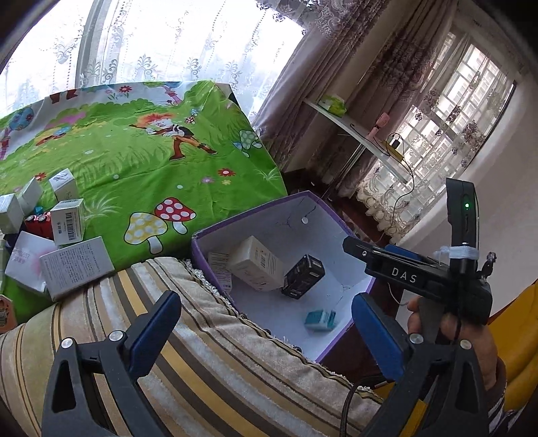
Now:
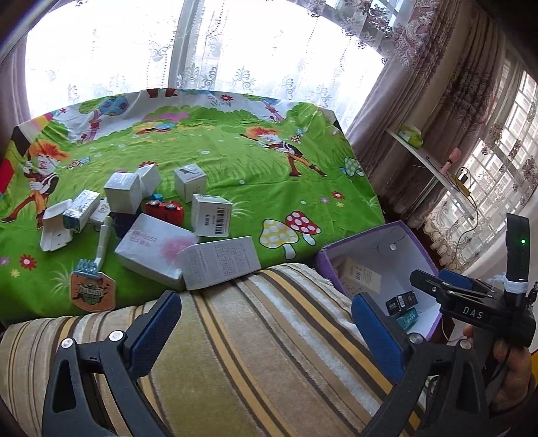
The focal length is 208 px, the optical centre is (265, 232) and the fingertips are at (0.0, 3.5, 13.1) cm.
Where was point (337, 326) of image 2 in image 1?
[170, 336]
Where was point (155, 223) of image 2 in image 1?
[29, 239]
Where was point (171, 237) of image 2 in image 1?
[39, 250]
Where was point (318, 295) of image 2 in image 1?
[158, 296]
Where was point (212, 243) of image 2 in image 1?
[58, 251]
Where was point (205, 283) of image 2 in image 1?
[53, 293]
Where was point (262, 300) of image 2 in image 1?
[98, 307]
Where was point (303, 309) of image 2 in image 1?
[134, 315]
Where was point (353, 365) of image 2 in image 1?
[178, 386]
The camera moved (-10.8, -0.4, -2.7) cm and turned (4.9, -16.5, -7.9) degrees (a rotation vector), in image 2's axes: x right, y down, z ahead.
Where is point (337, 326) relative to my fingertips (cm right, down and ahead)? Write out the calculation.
Match in image 1: (170, 336)
Lens distortion: too large to triangulate
Estimated depth ≈ 16.3 cm
Right of the camera ≈ 6.4 cm
Down from the camera ≈ 8.3 cm
Offset = (right, down, depth) - fingertips = (6.4, 8.3, 16.3) - (0.0, 3.5, 13.1) = (6.4, 4.8, 3.2) cm
Between the fingers? no
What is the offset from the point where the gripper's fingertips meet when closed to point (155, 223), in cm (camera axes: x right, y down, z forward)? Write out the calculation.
Match in image 1: (29, 239)
Lens distortion: too large to triangulate
Estimated depth ≈ 22.9 cm
Right of the camera ≈ -13.5 cm
Down from the camera ≈ -1.1 cm
Offset = (right, down, depth) - fingertips = (-13.5, -1.1, 22.9) - (0.0, 3.5, 13.1) = (-13.5, -4.6, 9.8) cm
Between the fingers? no
